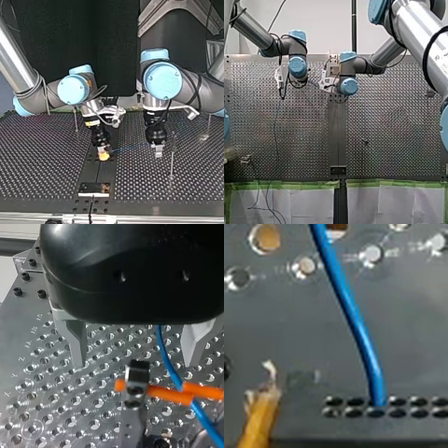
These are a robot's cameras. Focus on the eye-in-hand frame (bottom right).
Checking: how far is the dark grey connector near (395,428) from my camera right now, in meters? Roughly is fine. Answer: 0.11 m from the camera.
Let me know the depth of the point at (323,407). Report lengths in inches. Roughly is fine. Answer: It's 5 in away.
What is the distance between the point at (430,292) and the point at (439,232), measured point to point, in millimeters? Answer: My estimate is 18 mm.
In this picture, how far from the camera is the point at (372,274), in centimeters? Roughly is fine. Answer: 20 cm from the camera.
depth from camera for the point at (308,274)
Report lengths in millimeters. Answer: It's about 206 mm away.
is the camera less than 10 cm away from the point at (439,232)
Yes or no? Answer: No.
